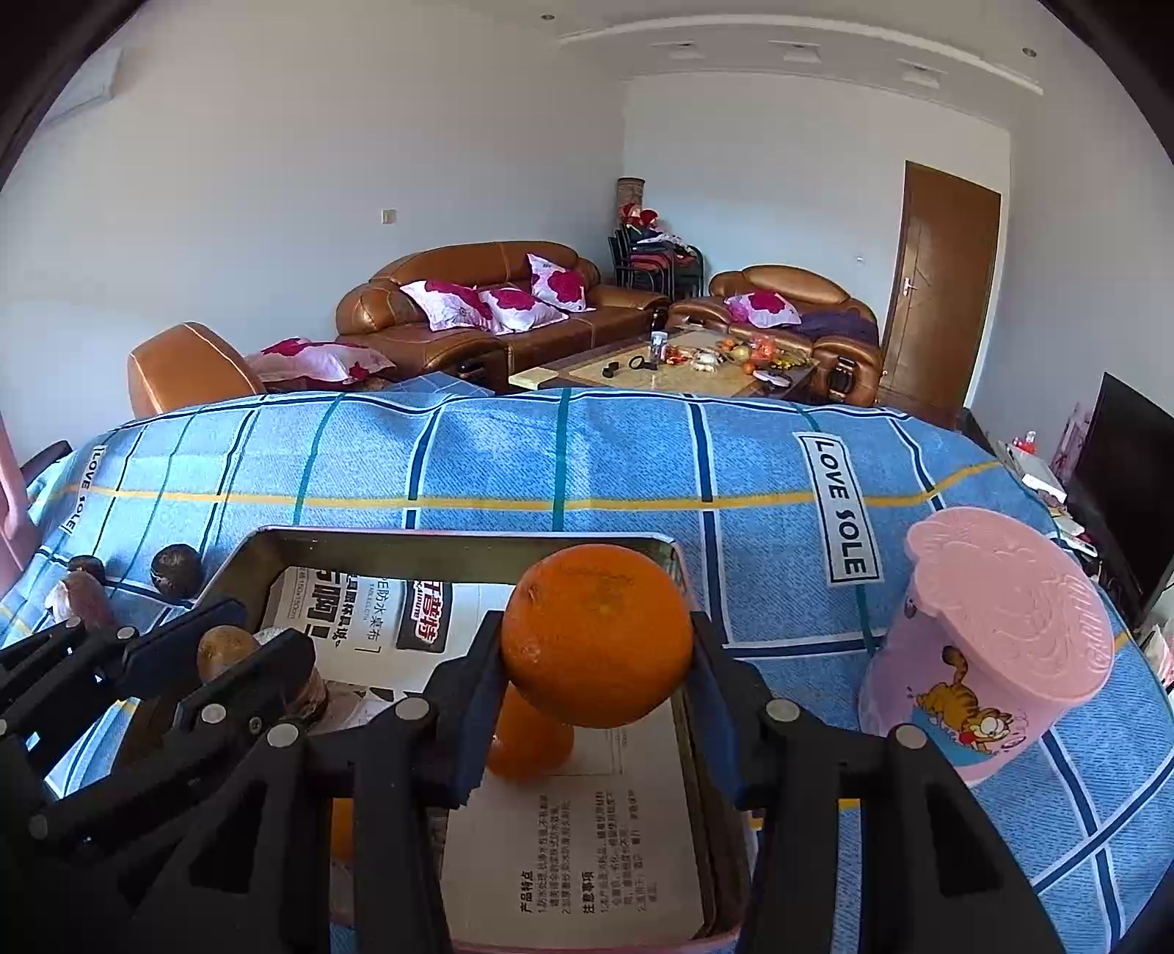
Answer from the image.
Should the camera swing right or left to bring the pink tin seen at [976, 588] toward the centre of the view?
=> right
Relative to the pink tin seen at [976, 588], is steering to the left a move toward or away from it?
=> away from
